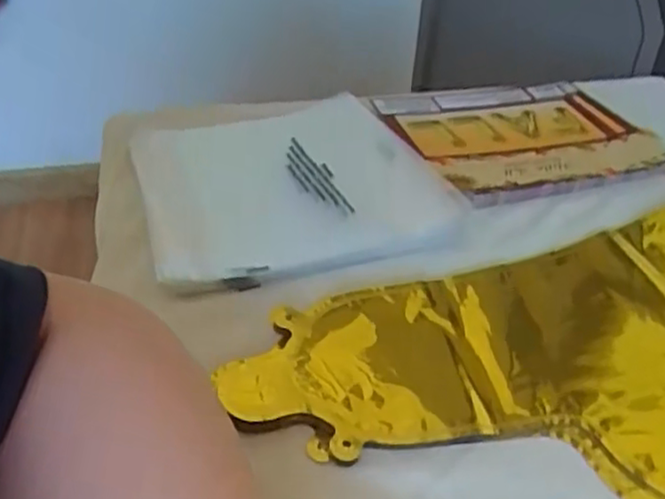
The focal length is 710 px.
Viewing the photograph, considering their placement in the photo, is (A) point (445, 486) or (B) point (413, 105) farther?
(B) point (413, 105)

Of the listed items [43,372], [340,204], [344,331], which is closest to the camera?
[43,372]

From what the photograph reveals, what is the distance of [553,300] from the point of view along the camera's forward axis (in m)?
0.463

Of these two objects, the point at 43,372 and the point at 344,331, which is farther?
the point at 344,331

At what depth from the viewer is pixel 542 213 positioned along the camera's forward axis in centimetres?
55.8

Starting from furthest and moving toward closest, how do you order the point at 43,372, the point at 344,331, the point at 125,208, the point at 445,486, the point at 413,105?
1. the point at 413,105
2. the point at 125,208
3. the point at 344,331
4. the point at 445,486
5. the point at 43,372

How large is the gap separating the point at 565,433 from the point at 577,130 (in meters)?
0.343

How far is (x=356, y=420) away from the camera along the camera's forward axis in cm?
35.2

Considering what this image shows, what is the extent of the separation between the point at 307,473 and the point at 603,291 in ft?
0.787

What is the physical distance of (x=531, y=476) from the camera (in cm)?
33.9

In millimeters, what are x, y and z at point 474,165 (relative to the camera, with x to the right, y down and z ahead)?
(111, -66, 554)

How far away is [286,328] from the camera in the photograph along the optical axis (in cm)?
40.1

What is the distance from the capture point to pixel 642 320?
44.8cm

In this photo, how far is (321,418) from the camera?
0.356 m

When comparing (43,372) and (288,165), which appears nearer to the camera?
(43,372)

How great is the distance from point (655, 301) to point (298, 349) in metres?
0.238

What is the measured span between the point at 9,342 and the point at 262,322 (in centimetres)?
15.3

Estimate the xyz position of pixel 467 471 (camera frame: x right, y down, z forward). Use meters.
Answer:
(0.065, 0.107, 0.341)

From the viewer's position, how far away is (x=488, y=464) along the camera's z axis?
1.132ft

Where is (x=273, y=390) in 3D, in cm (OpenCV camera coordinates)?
(-3.0, 7.1, 36.2)

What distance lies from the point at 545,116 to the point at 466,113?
0.073 metres

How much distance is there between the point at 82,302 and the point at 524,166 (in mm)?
386

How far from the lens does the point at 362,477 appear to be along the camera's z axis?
33.8cm
